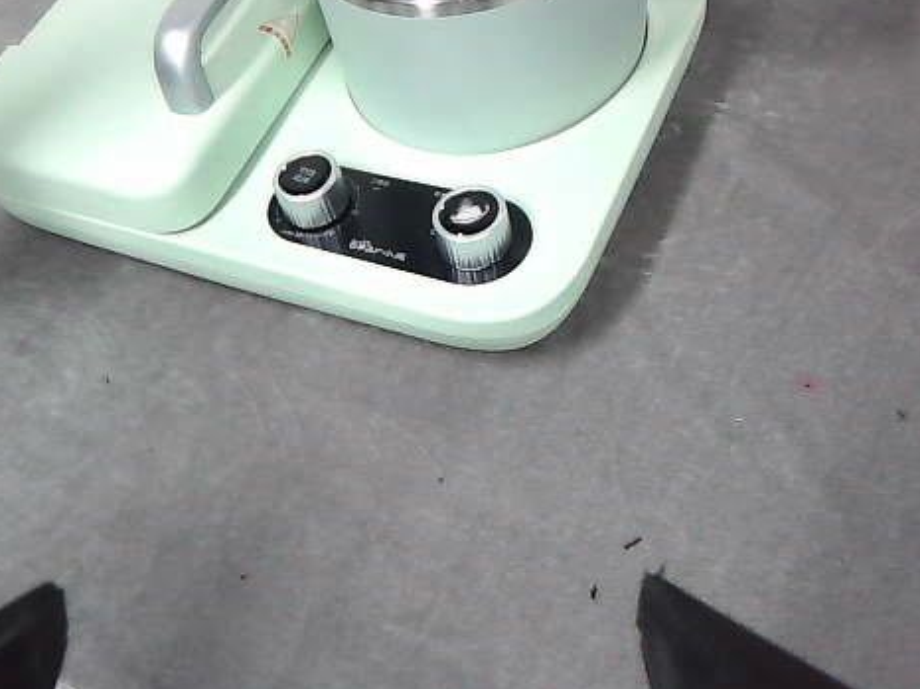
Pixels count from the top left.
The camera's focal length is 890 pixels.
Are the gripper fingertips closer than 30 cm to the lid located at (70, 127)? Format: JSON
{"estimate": false}
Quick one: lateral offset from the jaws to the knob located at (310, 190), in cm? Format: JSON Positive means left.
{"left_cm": 1.9}
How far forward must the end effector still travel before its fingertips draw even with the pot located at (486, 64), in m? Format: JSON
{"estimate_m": 0.308}
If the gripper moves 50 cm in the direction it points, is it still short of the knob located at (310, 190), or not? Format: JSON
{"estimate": false}
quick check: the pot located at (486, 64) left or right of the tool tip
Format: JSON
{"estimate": "right"}
